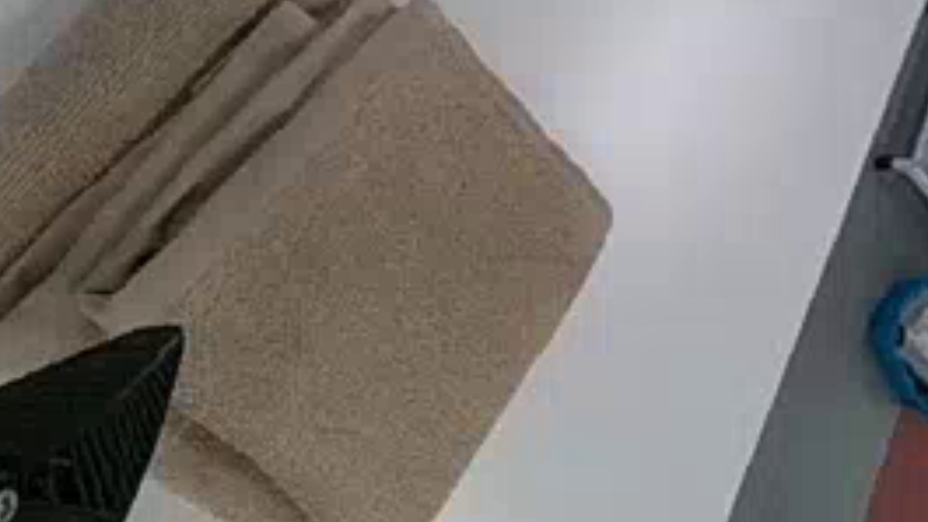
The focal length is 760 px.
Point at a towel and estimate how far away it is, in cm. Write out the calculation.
Location: (330, 211)
Edge pixels: (28, 75), (519, 381)
Size in pixels = √((519 - 28)² + (381 - 75)²) = 579 px
Real size ≈ 20.3 cm
Depth = focal length × real size / size in pixels = 760 × 20.3 / 579 = 26.6 cm
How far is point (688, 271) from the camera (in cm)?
42.0
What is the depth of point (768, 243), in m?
0.46
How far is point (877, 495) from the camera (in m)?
1.87
